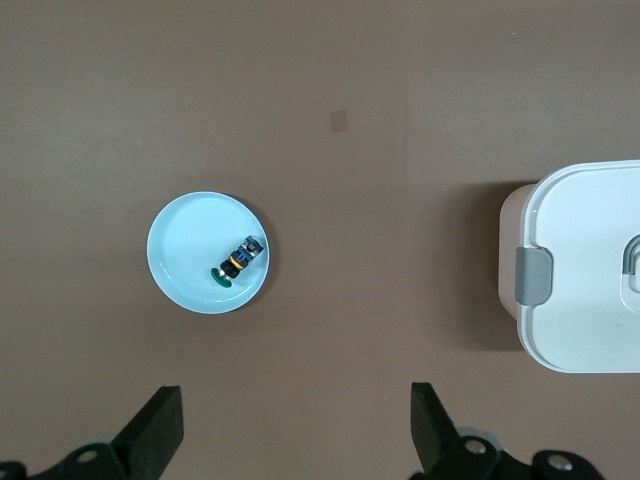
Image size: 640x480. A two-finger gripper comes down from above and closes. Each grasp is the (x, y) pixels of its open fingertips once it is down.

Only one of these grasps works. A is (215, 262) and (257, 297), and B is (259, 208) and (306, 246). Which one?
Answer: A

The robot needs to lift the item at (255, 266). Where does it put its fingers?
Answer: [[212, 264], [225, 288]]

